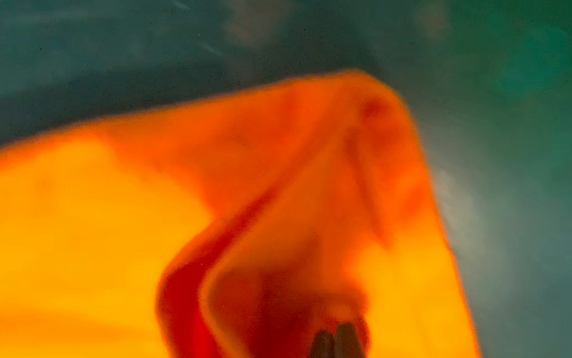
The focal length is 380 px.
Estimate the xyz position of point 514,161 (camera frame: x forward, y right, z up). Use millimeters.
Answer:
(95, 61, 5)

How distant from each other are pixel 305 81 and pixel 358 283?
0.05m

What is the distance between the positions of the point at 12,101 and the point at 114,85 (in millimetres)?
23

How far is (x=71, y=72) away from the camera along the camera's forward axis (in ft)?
0.29

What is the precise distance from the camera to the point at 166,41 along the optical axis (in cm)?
8.5

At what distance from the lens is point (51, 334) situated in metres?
0.11

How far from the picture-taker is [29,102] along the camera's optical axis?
0.300 feet

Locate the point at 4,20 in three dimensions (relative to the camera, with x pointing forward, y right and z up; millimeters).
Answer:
(85, -59, 32)

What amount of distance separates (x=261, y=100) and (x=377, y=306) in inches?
2.44

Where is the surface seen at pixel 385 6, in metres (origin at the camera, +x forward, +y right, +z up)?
(0.081, 0.023, 0.036)

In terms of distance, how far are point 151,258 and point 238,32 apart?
0.06 m

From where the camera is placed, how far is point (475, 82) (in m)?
0.09

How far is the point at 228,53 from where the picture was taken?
8.6cm

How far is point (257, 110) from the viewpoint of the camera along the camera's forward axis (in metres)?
0.09

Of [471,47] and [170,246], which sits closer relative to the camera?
[471,47]

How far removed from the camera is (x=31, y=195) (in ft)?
0.32

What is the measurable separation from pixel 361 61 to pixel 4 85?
80 mm

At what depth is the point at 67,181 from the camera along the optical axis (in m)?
0.10

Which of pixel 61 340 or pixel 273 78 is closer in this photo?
pixel 273 78

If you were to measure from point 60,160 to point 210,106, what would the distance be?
3.7 centimetres
